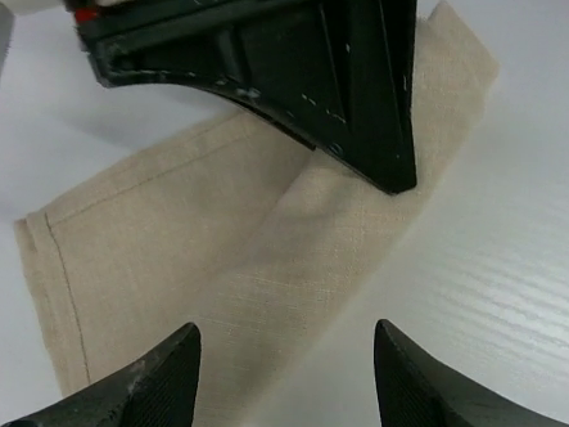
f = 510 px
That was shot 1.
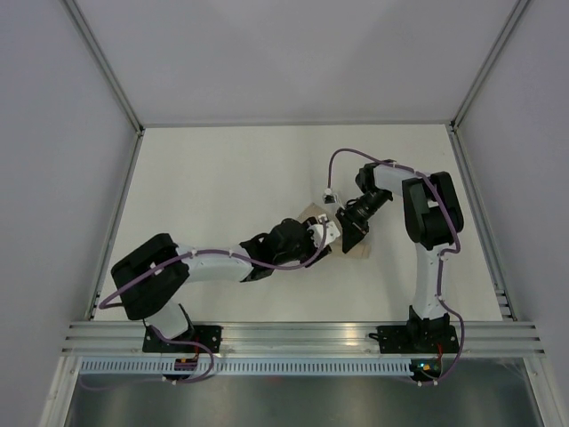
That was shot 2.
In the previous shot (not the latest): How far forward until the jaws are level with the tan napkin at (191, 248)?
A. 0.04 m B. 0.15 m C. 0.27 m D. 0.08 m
D. 0.08 m
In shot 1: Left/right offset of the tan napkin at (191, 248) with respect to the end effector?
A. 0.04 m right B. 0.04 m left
B. 0.04 m left
